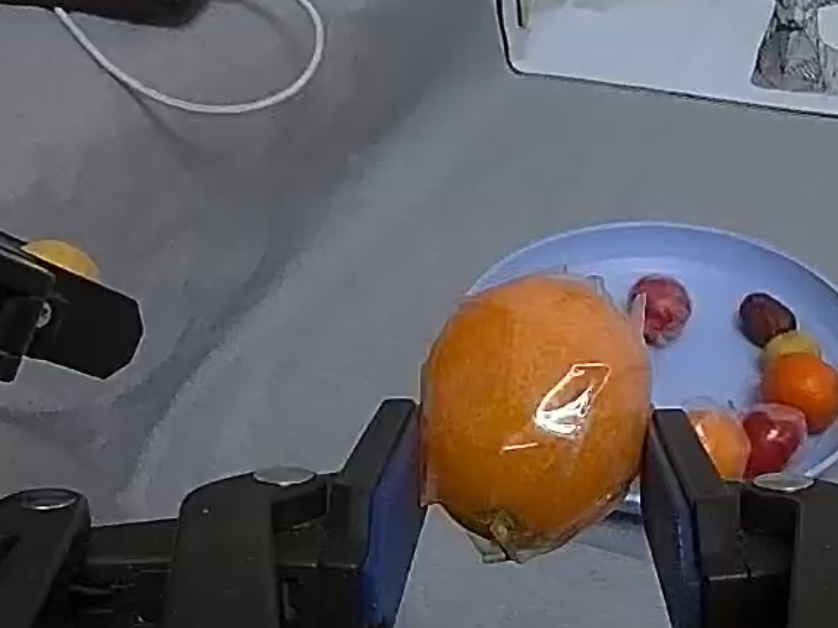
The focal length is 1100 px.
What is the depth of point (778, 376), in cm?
47.3
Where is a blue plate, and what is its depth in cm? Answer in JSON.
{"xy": [712, 366], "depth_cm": 51.1}
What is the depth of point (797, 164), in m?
0.676
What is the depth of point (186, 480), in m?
0.453
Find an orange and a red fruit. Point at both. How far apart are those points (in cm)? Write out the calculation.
Orange: pixel (534, 372), depth ≈ 13.4 cm
Red fruit: pixel (769, 425), depth ≈ 44.5 cm
Offset in the image plane ≈ 12.5 cm
Depth offset = 44.5 − 13.4 = 31.1 cm
Total distance = √(offset in the image plane² + depth offset²) = √(12.5² + 31.1²) = 33.5 cm
